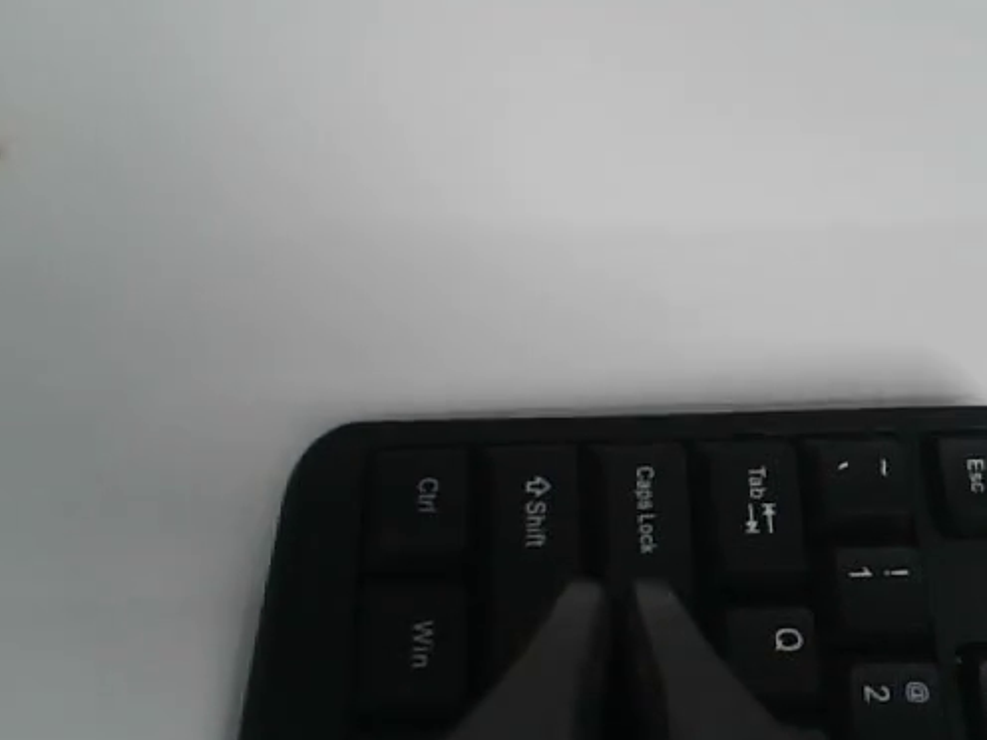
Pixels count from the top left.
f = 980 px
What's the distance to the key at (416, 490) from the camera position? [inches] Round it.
~7 inches
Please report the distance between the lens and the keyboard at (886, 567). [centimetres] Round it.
~16 centimetres
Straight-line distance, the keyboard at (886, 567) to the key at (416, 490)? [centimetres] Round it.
~8 centimetres
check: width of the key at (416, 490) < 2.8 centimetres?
yes
